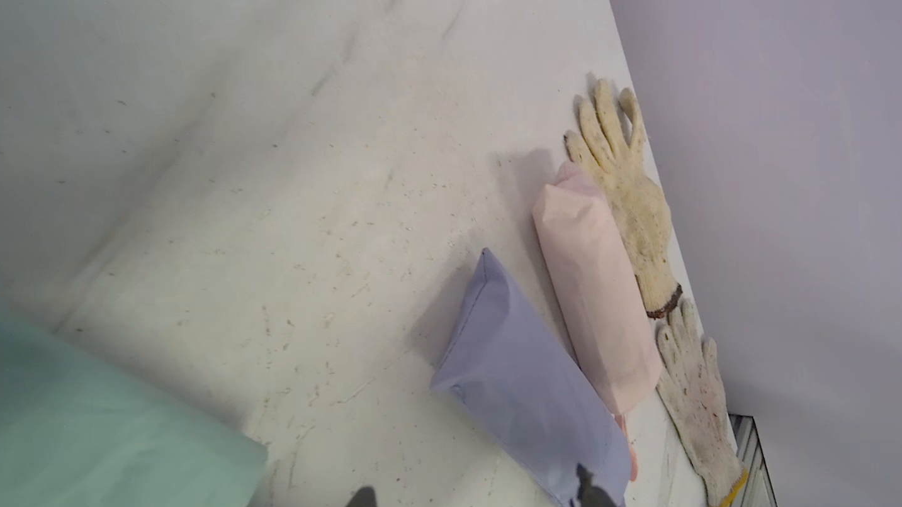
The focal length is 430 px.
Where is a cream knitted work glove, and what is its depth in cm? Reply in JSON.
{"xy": [608, 155], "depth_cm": 38.9}
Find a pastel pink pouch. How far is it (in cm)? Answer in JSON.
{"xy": [591, 272], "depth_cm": 29.2}
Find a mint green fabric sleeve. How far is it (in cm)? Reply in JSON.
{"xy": [71, 487], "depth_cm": 12.6}
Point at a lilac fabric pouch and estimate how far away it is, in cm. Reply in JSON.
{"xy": [507, 369], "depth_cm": 22.5}
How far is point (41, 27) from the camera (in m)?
0.14
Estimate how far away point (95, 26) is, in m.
0.15
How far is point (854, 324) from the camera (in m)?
0.49
